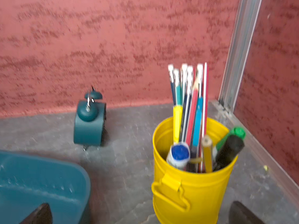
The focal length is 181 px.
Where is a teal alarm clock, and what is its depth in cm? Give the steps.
Pixel: (90, 122)
Endpoints: (75, 117), (105, 120)
Span in pixels = √((105 − 75)² + (120 − 117)²) = 30 px
True span ≈ 5.4 cm
Distance from the camera = focal length × true span / span in pixels = 181 × 5.4 / 30 = 32.6 cm
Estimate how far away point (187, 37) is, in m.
0.440
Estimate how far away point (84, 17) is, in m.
0.400
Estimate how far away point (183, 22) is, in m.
0.421
